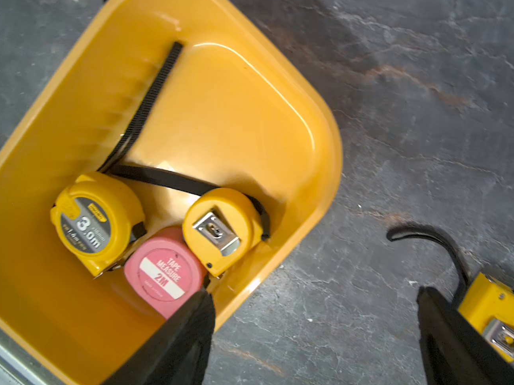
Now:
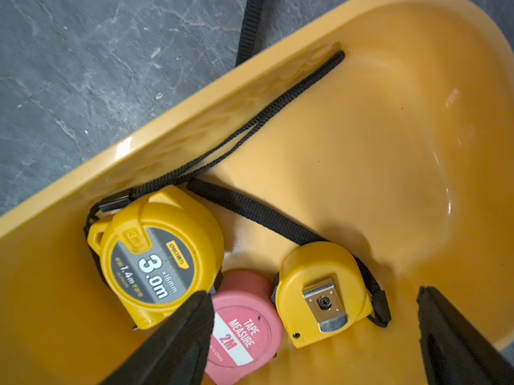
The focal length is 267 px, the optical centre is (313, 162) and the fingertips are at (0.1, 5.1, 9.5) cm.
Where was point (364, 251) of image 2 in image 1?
[255, 189]
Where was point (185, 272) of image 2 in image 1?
[105, 224]
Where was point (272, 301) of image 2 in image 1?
[183, 240]
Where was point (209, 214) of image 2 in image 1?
[123, 185]
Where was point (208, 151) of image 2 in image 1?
[118, 143]
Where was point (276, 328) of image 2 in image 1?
[192, 262]
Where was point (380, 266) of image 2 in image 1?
[273, 197]
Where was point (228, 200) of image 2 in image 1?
[140, 175]
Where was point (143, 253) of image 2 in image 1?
[77, 217]
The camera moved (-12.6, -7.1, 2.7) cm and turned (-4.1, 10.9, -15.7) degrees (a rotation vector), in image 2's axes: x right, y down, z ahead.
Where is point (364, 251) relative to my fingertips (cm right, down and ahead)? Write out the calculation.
Same point in image 1: (255, 189)
Lens distortion: small
With the camera's turn undone = (255, 189) rotated by (4.1, -10.9, 15.7) degrees = (197, 146)
Shift in x = 197 − 364 = -167 px
Pixels from centre = 197 − 313 = -116 px
Depth = (focal length × move right − pixels from centre × move ahead) ÷ shift = (267 × (-12.6) − (-116) × 2.7) ÷ (-167) = (-3364.2 − (-313.2)) ÷ (-167) = -3051 ÷ (-167) = 18.3 cm
Right of the camera ≈ 3.5 cm
Down from the camera ≈ 5.7 cm
Offset = (right, down, depth) − fingertips = (3.5, 5.7, 18.3) − (0.1, 5.1, 9.5) = (3.4, 0.6, 8.8) cm
Between the fingers? no
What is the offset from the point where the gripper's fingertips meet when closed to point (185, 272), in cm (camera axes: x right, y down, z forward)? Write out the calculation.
Same point in image 1: (105, 224)
Lens distortion: small
With the camera's turn undone = (105, 224) rotated by (4.1, -10.9, 15.7) degrees = (1, 137)
Shift in x = 1 − 185 = -184 px
Pixels from centre = 1 − 313 = -312 px
Depth = (focal length × move right − pixels from centre × move ahead) ÷ shift = (267 × (-12.6) − (-312) × 2.7) ÷ (-184) = (-3364.2 − (-842.4)) ÷ (-184) = -2521.8 ÷ (-184) = 13.7 cm
Right of the camera ≈ -6.6 cm
Down from the camera ≈ 5.3 cm
Offset = (right, down, depth) − fingertips = (-6.6, 5.3, 13.7) − (0.1, 5.1, 9.5) = (-6.7, 0.2, 4.2) cm
Between the fingers? no
